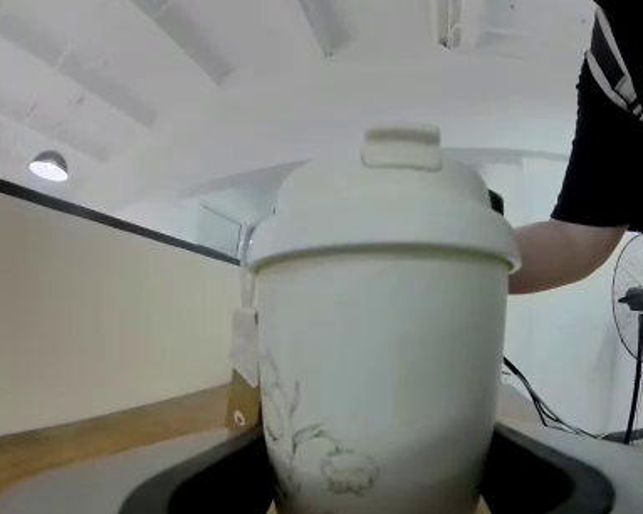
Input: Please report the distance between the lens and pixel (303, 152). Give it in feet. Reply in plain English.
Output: 7.3 feet.
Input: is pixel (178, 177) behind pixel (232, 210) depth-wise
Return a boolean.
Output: false
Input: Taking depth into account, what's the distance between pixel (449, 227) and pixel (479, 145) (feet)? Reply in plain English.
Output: roughly 6.9 feet
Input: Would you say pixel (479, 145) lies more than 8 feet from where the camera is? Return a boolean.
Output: false
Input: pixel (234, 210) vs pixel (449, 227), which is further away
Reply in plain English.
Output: pixel (234, 210)
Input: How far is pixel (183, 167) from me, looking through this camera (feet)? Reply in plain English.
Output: Pixel (183, 167) sits about 9.7 feet away.
